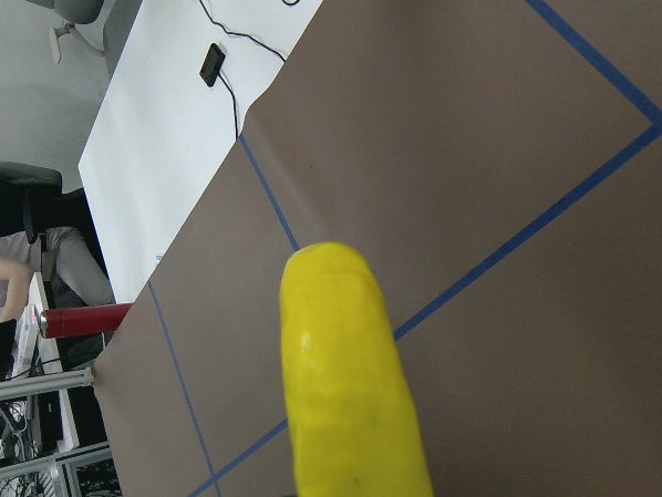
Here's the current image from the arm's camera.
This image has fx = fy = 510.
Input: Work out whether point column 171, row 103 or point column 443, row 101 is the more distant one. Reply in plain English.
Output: I'd go with point column 171, row 103.
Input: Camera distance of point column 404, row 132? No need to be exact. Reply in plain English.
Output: I'd say 564 mm.
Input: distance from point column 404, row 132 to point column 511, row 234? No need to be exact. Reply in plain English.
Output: Looks like 168 mm.
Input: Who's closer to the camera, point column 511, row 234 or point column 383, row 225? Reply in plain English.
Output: Point column 511, row 234, it seems.
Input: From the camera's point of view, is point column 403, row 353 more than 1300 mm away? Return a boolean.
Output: False
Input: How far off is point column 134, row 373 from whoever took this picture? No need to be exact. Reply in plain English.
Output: It's about 1068 mm away.
